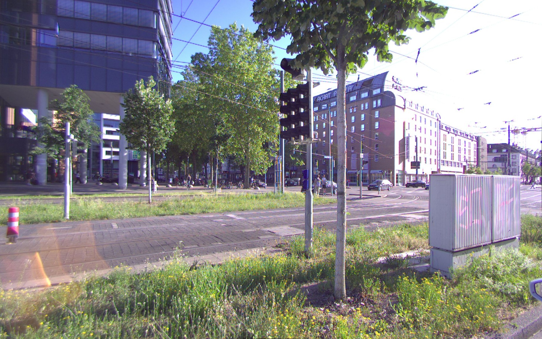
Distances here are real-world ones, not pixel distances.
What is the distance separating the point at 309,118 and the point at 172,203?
10.3m

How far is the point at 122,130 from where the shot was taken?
13990 millimetres

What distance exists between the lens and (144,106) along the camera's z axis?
14.0 meters

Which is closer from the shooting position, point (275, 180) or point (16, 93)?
point (275, 180)

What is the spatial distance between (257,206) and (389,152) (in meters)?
62.9

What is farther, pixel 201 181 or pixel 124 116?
pixel 201 181

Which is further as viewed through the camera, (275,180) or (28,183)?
(28,183)

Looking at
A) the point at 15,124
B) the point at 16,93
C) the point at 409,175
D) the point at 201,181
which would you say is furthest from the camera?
the point at 409,175

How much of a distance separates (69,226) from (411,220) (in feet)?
36.3

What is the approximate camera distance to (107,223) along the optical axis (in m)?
9.20

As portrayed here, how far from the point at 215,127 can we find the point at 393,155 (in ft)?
180

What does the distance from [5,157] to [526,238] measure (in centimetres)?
4010

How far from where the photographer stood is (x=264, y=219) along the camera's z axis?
1017 centimetres

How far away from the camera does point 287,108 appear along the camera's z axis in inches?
231

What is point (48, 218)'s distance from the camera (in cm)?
972

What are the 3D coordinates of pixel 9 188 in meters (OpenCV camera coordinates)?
(-22.92, 1.36, 24.13)

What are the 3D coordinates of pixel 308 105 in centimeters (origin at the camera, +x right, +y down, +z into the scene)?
(68, -124, 542)

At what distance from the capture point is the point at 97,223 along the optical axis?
9.15m

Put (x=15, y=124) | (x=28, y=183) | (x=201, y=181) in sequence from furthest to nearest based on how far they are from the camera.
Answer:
(x=201, y=181) > (x=15, y=124) > (x=28, y=183)

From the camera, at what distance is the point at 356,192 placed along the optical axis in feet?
87.7

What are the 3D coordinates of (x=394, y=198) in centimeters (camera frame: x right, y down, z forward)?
(913, 194, 2092)

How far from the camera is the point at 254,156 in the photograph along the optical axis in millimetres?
35905

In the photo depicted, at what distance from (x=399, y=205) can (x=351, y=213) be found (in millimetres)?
5204
